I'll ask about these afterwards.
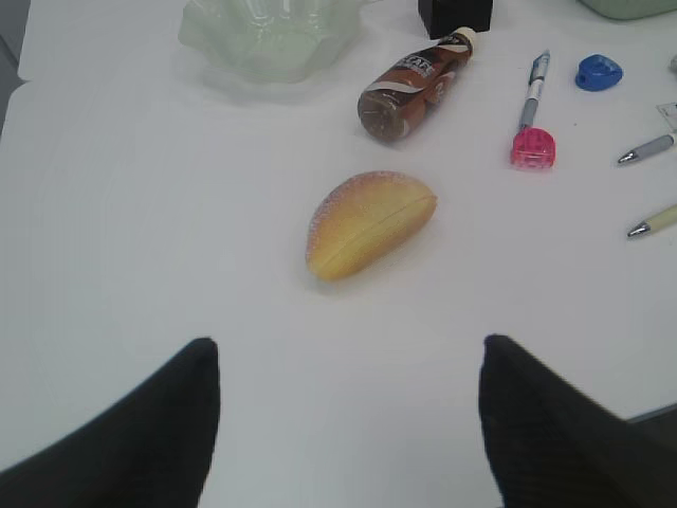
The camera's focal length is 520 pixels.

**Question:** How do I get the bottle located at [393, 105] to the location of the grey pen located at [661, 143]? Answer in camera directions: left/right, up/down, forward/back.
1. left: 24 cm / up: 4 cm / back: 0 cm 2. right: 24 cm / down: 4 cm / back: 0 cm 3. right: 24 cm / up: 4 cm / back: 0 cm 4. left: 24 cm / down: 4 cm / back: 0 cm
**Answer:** 2. right: 24 cm / down: 4 cm / back: 0 cm

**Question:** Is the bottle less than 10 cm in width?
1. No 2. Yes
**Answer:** 2. Yes

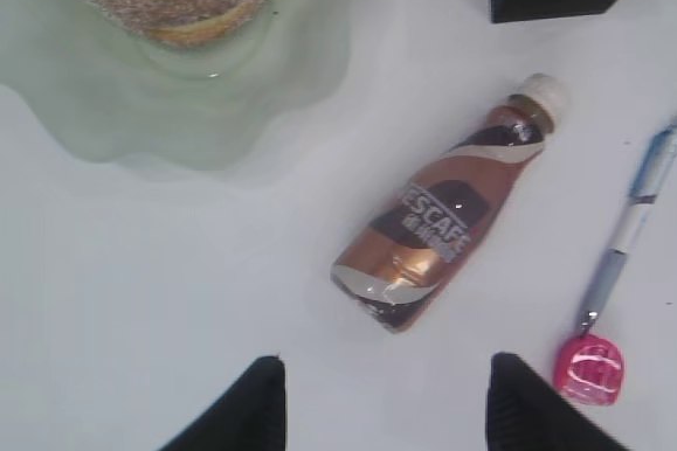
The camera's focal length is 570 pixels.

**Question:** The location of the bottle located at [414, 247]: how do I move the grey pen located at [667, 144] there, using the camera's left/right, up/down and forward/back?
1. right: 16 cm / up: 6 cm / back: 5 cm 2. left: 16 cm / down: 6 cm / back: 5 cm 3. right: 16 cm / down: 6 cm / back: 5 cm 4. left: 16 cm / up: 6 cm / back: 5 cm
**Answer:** 2. left: 16 cm / down: 6 cm / back: 5 cm

